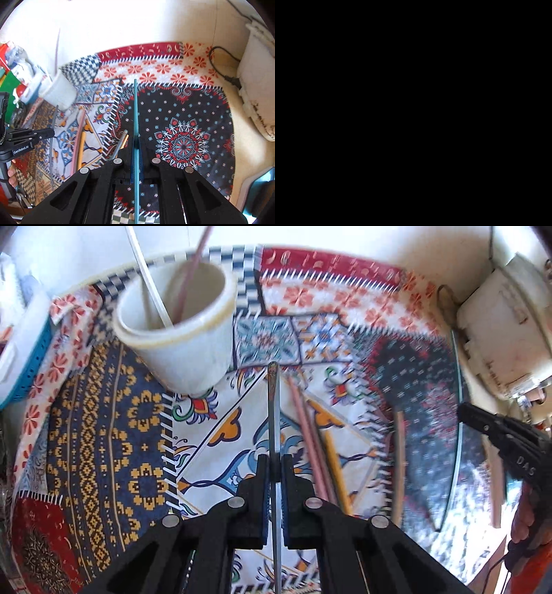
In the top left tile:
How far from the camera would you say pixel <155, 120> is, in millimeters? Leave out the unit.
192
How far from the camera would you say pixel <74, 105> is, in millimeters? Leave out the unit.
260
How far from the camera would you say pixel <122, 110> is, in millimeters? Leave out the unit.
215
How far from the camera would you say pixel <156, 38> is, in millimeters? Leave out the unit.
223
